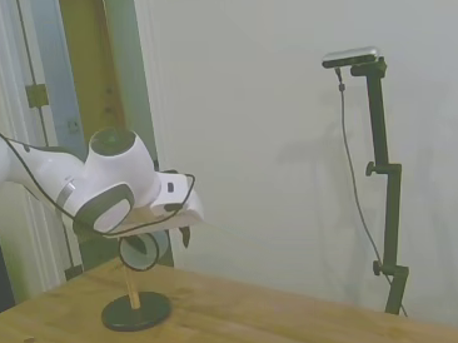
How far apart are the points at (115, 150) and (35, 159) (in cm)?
13.2
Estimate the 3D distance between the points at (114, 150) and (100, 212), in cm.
9.4
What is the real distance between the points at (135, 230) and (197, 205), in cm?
13.5
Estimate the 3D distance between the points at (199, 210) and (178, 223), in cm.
5.6
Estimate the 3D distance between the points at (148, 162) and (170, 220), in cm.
16.8
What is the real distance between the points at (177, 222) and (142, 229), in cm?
7.0
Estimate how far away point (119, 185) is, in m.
0.75
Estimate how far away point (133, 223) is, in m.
0.91
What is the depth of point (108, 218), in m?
0.75
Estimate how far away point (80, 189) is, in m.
0.74
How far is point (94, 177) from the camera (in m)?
0.74
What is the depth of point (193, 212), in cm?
88.4
